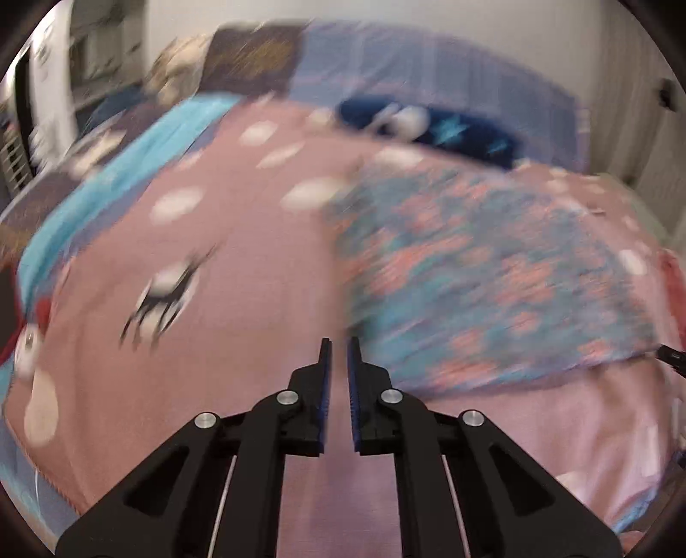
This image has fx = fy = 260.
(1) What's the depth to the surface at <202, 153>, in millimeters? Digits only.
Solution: 406
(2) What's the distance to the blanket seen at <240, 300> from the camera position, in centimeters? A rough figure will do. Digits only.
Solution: 18
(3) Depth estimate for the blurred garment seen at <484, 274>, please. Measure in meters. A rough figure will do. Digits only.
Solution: 0.19
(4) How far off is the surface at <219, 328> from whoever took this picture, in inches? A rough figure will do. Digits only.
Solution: 6
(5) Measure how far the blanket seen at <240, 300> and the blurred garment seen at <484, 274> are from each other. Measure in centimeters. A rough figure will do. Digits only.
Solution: 19
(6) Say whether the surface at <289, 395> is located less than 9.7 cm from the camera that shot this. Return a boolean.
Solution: true
